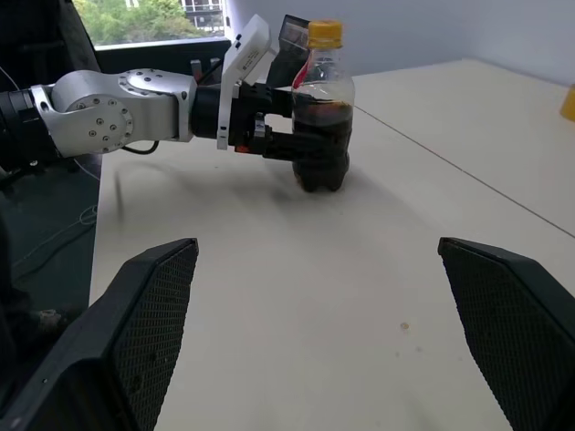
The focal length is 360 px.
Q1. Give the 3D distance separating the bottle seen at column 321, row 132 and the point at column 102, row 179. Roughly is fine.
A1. Around 26 centimeters

